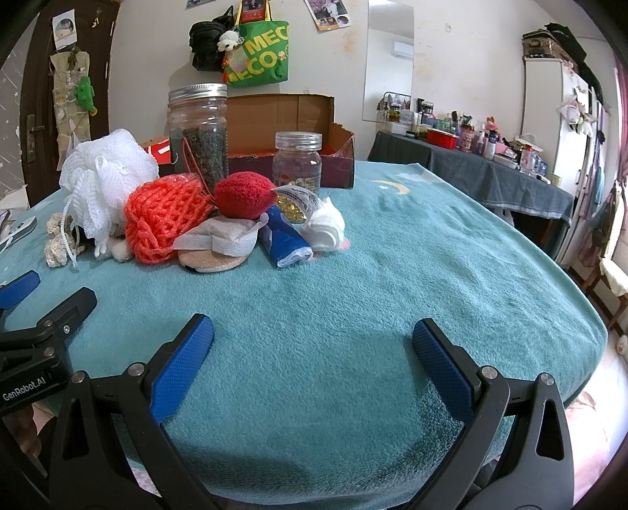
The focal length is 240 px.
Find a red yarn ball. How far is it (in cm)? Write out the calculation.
Location: (243, 195)
Edges: (245, 171), (245, 219)
Size in the image = 219 - 171 = 48 px
True size: about 3.2 cm
Depth = focal length * true size / size in the image = 240 * 3.2 / 48 = 16.0 cm
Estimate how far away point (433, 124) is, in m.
1.053
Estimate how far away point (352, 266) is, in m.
0.157
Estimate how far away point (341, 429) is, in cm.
6.8
